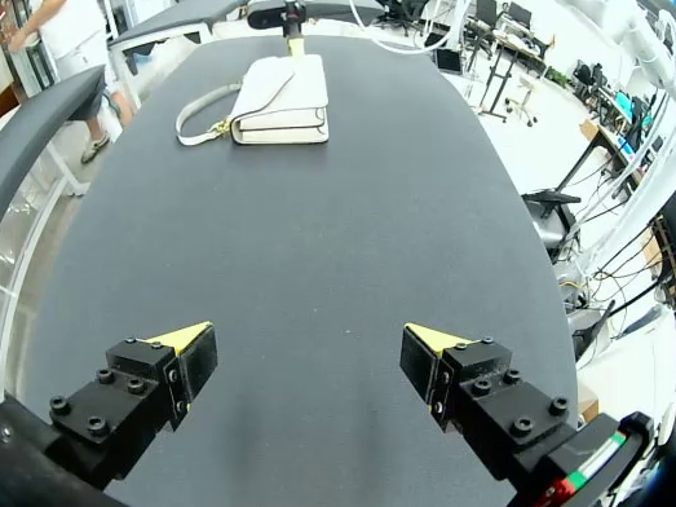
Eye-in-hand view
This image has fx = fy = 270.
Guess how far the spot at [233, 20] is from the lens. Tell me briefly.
The spot at [233, 20] is at a depth of 325.8 cm.
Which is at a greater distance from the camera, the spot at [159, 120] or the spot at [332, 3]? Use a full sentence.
For the spot at [159, 120] versus the spot at [332, 3], the deeper object is the spot at [332, 3].
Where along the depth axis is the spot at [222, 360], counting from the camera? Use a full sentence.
Along the camera's viewing axis, the spot at [222, 360] is 22.4 cm out.
